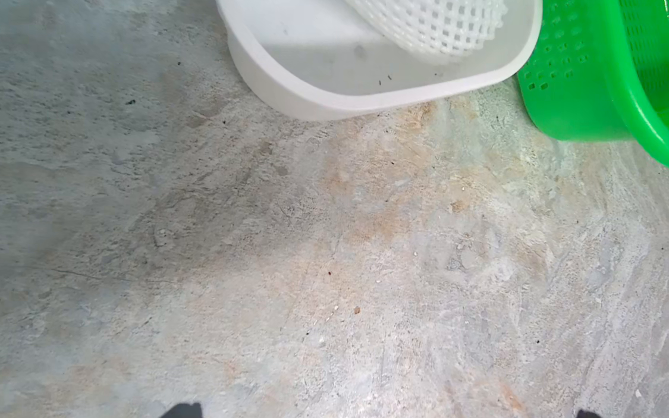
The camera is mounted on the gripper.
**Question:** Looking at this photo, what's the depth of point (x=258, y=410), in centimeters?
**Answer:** Approximately 20.1 centimeters.

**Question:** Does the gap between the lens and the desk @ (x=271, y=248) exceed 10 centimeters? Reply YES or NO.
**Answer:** YES.

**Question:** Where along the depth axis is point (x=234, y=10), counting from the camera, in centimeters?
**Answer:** The depth is 14.3 centimeters.

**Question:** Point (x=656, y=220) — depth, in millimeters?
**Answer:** 302 millimeters, roughly.

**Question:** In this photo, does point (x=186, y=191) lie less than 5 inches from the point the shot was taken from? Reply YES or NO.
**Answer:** NO.

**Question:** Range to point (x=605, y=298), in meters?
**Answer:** Around 0.277 meters.

